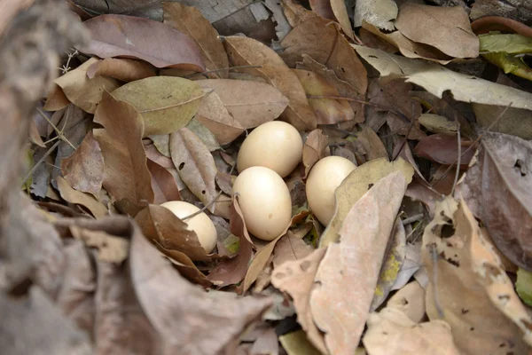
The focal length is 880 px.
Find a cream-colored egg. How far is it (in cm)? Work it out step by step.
Position in the image: (263, 201)
Edge pixels: (252, 167), (275, 237)
Apparent span = √((275 − 252)² + (237 − 167)²) = 74 px
True span ≈ 4.5 cm
Distance from the camera = focal length × true span ÷ apparent span = 880 × 4.5 ÷ 74 = 53.5 cm
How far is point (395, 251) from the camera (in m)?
0.50
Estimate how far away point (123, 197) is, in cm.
53.7
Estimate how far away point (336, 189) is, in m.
0.52
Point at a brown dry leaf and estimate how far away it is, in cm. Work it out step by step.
Position in the image: (142, 42)
Edge pixels: (84, 24), (200, 55)
Apparent span = √((200 − 84)² + (55 − 24)²) = 120 px
True span ≈ 7.8 cm
Distance from the camera = focal length × true span ÷ apparent span = 880 × 7.8 ÷ 120 = 57.2 cm
